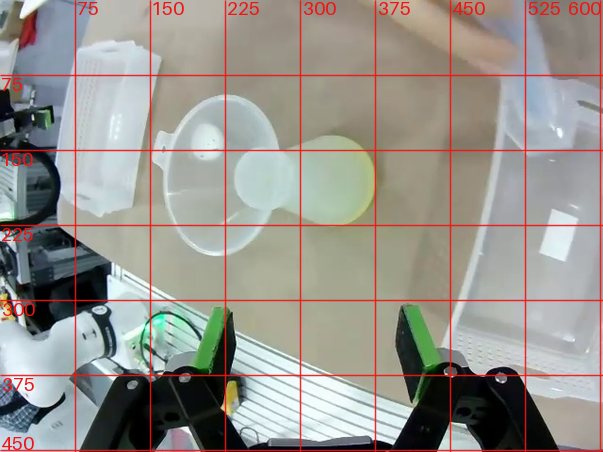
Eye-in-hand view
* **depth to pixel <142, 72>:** 466 millimetres
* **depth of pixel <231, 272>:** 480 millimetres
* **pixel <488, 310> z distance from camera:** 341 millimetres
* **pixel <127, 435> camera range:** 80 millimetres
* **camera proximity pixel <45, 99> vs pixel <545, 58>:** pixel <545, 58>
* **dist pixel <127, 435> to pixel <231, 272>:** 403 millimetres
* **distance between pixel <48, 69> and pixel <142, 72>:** 3102 millimetres
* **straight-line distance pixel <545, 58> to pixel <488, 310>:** 296 millimetres
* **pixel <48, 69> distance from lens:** 2312 millimetres
